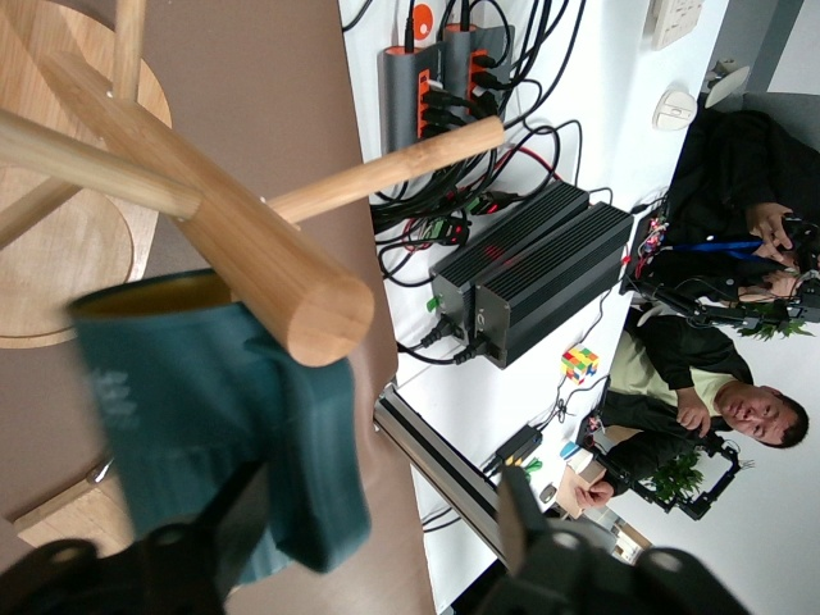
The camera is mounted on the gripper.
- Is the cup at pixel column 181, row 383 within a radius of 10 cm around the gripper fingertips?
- Yes.
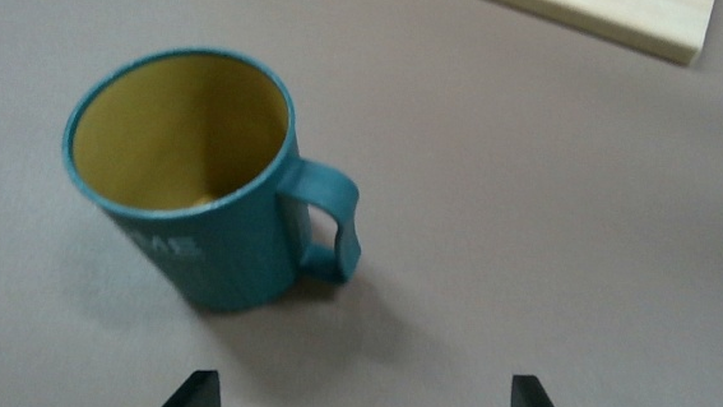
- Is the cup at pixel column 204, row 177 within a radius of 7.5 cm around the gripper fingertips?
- No.
